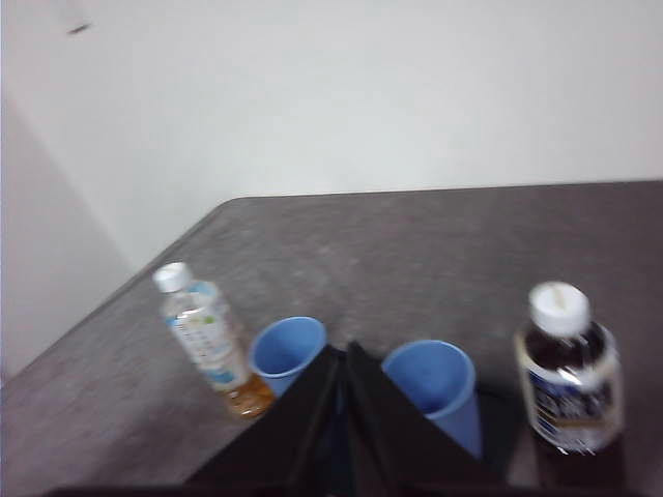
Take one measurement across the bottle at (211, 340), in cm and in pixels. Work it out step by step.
Actual size ≈ 6.2 cm
Opposite edges: (189, 355), (238, 322)
Size in the image = √((238 − 189)² + (355 − 322)²) = 59 px
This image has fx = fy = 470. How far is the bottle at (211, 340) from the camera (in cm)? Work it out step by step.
Depth = focal length × actual size ÷ size in the image = 470 × 6.2 ÷ 59 = 49.4 cm
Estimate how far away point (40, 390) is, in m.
0.741
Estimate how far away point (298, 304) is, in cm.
71.6
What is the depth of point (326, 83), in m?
0.845
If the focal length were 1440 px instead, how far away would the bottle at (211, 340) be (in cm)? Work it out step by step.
Depth = focal length × actual size ÷ size in the image = 1440 × 6.2 ÷ 59 = 151.3 cm
